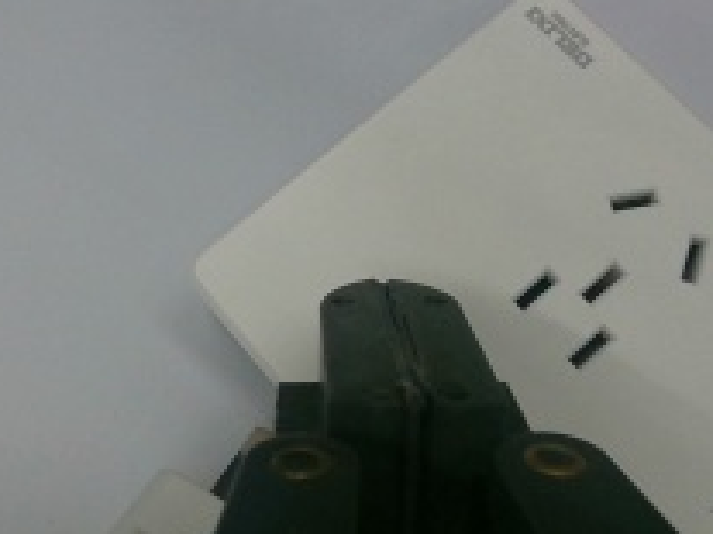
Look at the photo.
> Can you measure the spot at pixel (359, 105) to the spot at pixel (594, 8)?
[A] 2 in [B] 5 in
A
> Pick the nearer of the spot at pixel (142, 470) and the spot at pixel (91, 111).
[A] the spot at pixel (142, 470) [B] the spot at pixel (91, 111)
A
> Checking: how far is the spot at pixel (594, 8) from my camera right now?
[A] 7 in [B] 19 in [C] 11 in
A
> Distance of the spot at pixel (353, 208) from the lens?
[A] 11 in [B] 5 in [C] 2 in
B
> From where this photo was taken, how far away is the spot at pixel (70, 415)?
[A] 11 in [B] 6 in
B
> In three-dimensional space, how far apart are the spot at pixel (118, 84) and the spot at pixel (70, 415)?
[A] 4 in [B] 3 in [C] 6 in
B
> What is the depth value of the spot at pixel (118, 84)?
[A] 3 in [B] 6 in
B
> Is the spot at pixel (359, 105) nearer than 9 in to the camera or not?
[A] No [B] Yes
B
